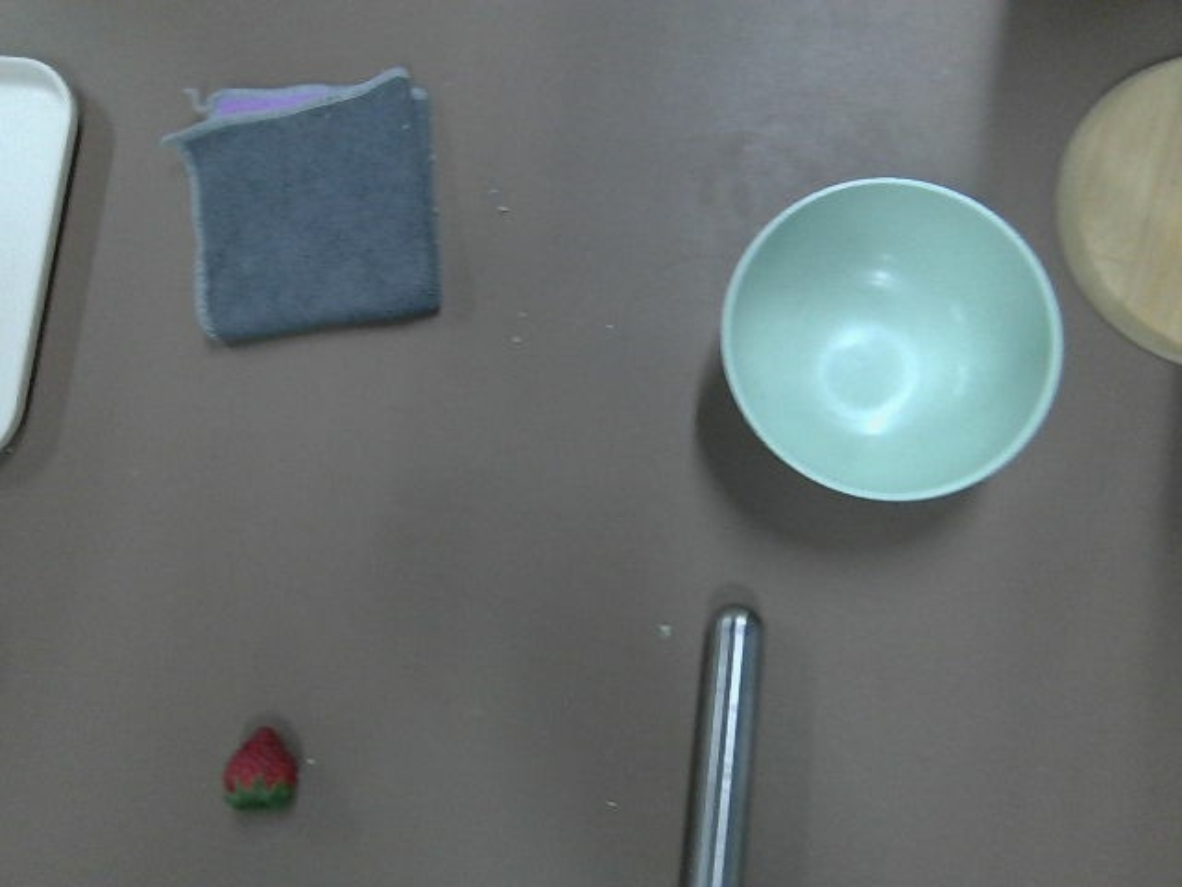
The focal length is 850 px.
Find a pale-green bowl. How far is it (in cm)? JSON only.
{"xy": [892, 328], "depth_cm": 39.5}
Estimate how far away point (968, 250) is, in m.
0.366
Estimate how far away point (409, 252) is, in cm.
41.8
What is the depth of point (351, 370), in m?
0.428
